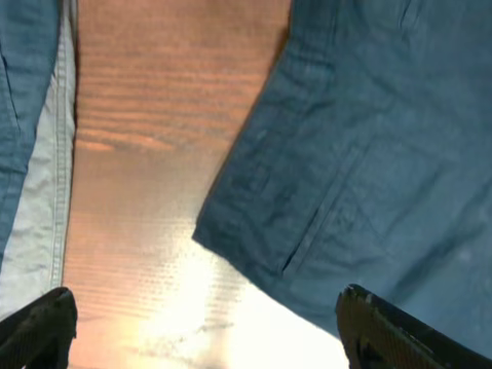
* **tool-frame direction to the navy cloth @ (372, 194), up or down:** down
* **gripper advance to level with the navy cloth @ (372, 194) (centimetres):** 21.0
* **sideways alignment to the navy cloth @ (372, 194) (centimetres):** right: 15.7
